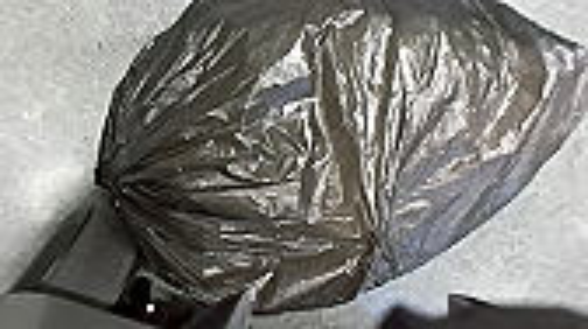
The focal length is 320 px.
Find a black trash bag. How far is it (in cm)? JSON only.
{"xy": [334, 127], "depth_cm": 18.0}
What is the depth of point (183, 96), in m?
0.190
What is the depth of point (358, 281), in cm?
22.2
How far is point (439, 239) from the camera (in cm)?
26.1
